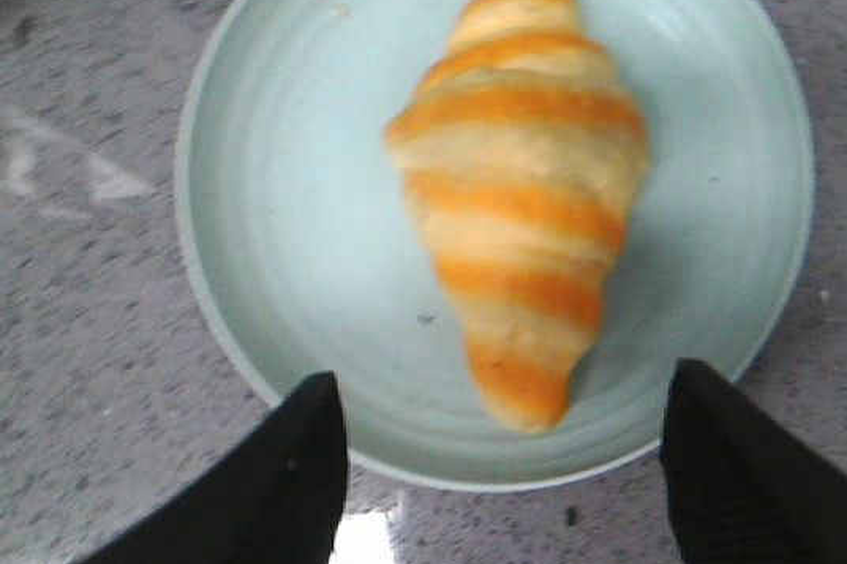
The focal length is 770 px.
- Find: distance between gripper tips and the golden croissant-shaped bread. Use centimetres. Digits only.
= 12.2
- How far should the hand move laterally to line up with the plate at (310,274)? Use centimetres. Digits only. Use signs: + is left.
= +6.6
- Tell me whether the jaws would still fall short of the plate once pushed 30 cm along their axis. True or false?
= false
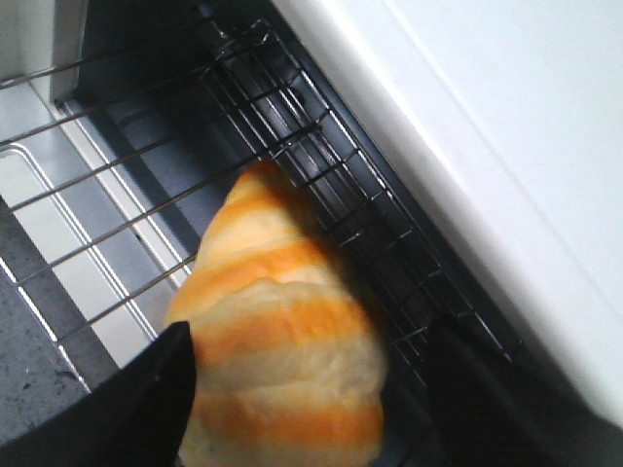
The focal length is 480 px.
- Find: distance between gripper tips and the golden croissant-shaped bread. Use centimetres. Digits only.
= 1.7
